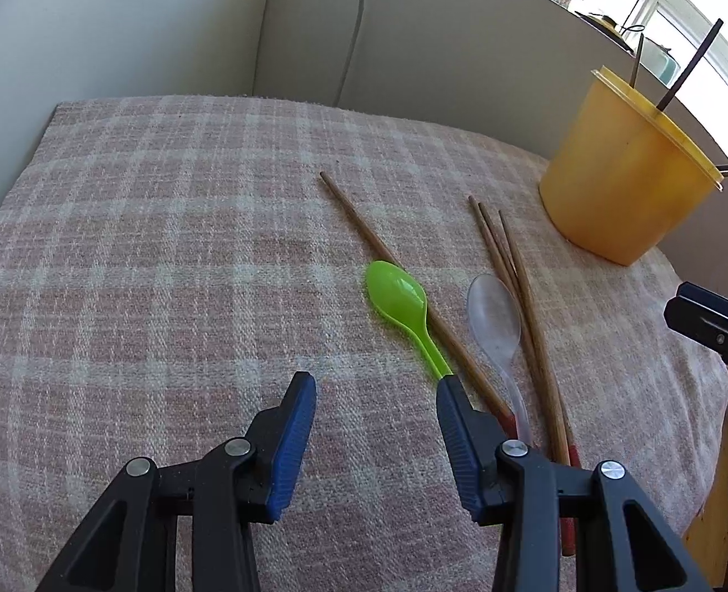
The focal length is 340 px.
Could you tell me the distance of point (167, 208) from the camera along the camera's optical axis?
0.16m

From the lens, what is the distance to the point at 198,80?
343mm

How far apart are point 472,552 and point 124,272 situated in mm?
200

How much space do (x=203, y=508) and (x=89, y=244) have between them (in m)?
0.15

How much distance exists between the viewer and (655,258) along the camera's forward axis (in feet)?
0.98

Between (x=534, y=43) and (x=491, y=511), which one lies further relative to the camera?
(x=534, y=43)

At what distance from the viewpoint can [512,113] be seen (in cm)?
37.1

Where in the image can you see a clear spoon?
[495,318]

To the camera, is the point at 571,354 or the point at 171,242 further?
the point at 571,354

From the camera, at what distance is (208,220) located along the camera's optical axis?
0.16 m

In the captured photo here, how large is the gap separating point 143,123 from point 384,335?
0.23 m

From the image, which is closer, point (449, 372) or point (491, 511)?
point (491, 511)

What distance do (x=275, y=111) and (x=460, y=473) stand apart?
269 millimetres

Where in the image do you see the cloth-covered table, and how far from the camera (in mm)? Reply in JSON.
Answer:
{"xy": [150, 279], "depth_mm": 138}

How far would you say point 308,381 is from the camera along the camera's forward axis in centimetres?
11.0

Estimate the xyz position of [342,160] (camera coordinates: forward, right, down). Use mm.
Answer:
(223, -15, -93)

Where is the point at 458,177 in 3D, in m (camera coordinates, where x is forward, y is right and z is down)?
(0.253, 0.074, -0.094)

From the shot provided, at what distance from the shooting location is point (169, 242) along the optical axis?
0.15m

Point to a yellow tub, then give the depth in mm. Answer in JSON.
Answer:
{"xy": [623, 179], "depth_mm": 190}

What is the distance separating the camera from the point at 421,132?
28.0 centimetres

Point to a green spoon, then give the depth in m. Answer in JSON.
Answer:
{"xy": [400, 301], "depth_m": 0.159}
